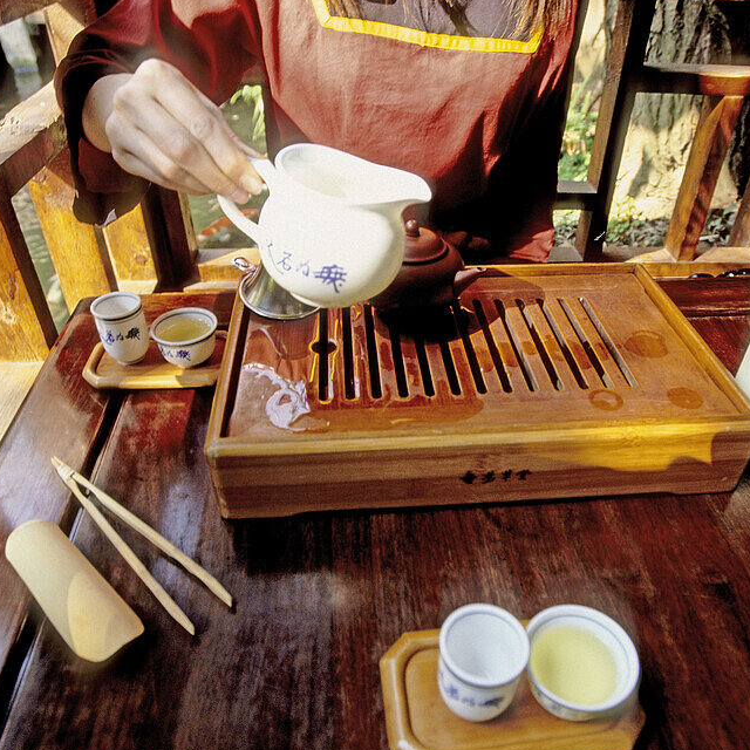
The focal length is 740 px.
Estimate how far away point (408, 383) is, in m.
0.509
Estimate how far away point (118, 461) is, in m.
0.545
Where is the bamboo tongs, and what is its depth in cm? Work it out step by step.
Pixel: (148, 532)
Edges: (50, 458), (231, 607)
Size in pixels = sqrt((231 - 50)^2 + (607 - 458)^2) = 234 px
Physical size: about 15.0 cm
Distance from the camera = focal length * physical size / size in pixels = 740 * 15.0 / 234 = 47.4 cm
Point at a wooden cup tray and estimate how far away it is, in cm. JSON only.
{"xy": [489, 740], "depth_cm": 37.8}
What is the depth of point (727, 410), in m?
0.489
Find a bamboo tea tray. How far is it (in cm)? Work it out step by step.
Pixel: (476, 400)
Edges: (209, 422), (731, 384)
Size in pixels = sqrt((731 - 209)^2 + (422 - 384)^2) = 523 px
Physical size: about 35.2 cm
Distance from the camera = focal length * physical size / size in pixels = 740 * 35.2 / 523 = 49.8 cm
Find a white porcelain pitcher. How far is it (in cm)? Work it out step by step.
Pixel: (331, 224)
Edges: (222, 209), (402, 232)
Size in pixels = sqrt((402 - 222)^2 + (232 - 209)^2) = 181 px
Physical size: about 10.9 cm
Distance from the camera = focal length * physical size / size in pixels = 740 * 10.9 / 181 = 44.6 cm
